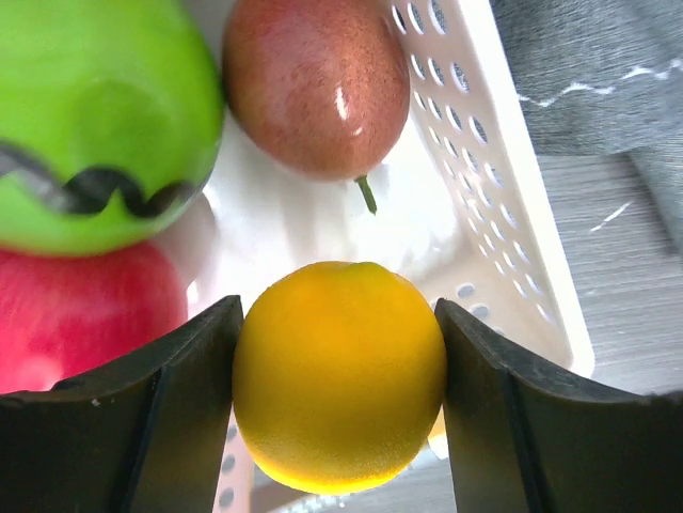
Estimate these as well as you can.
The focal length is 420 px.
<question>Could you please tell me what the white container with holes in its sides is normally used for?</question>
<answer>It is normally used for holding and storing items.</answer>
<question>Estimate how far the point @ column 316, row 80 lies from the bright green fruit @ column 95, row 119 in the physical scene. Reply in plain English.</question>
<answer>Around 54 mm.</answer>
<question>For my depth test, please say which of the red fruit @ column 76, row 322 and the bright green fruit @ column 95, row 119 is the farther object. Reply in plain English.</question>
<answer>The red fruit, it's more distant.</answer>
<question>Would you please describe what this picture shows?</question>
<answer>A black gripper holds a yellow-orange round fruit over a perforated white basket containing green, pinkish-red and reddish-brown fruit-like objects, with grey fabric nearby.</answer>
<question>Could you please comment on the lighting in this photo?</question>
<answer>The lighting is bright, with shiny highlights on some of the surfaces.</answer>
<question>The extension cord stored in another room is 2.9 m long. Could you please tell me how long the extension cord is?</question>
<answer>The extension cord is 2.9 m long.</answer>
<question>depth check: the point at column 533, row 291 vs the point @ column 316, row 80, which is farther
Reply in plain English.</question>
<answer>Farther: the point at column 533, row 291</answer>
